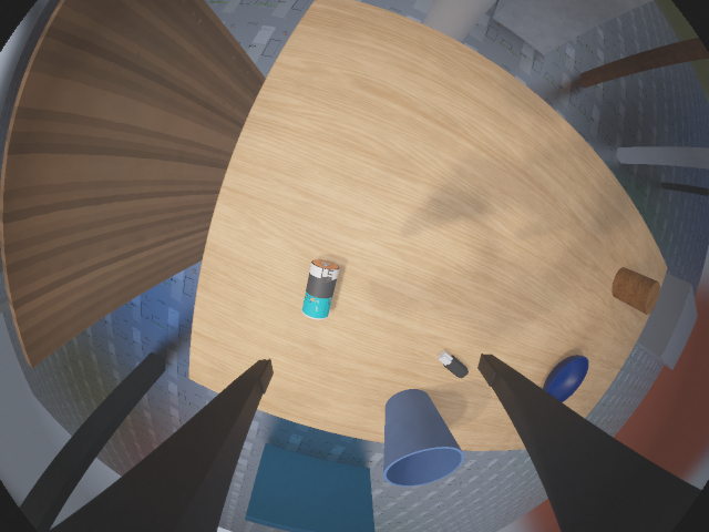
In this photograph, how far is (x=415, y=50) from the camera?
0.612ft

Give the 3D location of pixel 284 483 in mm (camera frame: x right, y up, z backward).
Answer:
(-380, -1177, -1005)

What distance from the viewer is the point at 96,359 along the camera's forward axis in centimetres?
107.7

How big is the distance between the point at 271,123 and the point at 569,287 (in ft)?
1.329

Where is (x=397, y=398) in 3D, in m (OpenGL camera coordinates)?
(0.052, -0.160, -0.281)

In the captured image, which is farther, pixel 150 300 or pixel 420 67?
pixel 150 300

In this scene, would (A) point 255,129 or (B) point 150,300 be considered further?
(B) point 150,300

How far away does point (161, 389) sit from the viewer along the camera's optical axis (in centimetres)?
111.7

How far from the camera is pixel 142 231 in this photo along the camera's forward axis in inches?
13.51

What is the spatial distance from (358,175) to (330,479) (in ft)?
5.309

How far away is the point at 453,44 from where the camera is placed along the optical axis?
183mm

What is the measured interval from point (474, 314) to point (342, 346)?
15.1 centimetres

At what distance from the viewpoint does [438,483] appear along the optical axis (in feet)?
4.722

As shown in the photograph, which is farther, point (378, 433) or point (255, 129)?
point (378, 433)

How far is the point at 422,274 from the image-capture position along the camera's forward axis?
0.249 m

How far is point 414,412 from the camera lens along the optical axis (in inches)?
9.63

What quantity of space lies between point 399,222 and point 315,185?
84 millimetres
